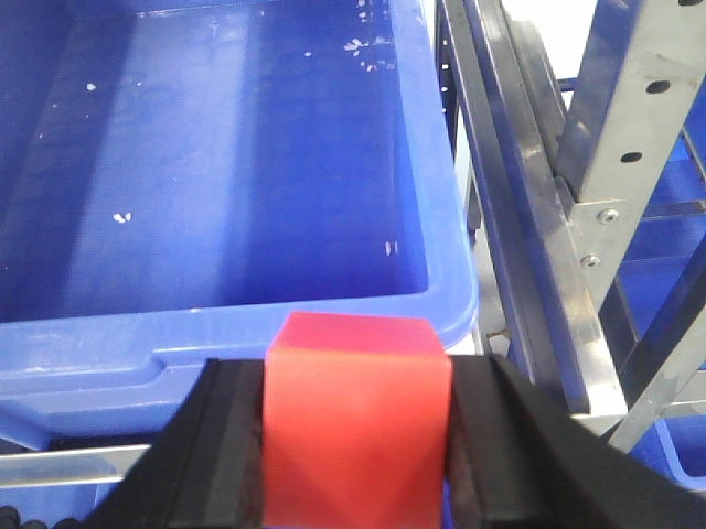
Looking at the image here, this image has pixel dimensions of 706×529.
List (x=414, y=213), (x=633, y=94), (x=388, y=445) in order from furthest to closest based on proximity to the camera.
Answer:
(x=633, y=94) → (x=414, y=213) → (x=388, y=445)

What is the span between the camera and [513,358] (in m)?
0.417

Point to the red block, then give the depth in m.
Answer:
(355, 408), 0.094 m

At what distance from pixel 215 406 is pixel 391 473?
0.033 m

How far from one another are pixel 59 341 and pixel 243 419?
13.8 centimetres

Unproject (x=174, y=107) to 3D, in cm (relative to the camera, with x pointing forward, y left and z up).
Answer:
(50.1, 16.1, 12.7)

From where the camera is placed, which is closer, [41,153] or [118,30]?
[41,153]

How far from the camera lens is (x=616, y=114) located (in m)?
0.312

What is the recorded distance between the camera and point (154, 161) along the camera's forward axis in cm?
46.6

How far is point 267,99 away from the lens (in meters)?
0.499

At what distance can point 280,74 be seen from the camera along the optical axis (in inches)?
20.32

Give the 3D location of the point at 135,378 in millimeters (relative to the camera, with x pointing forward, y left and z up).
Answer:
(195, 76, -47)

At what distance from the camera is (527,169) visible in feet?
1.343

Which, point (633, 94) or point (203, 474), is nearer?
point (203, 474)

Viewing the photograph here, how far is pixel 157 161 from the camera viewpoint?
0.466 metres

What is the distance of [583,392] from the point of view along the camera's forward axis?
1.057ft

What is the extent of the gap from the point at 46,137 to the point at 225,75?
168mm

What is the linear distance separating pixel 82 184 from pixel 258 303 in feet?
0.646
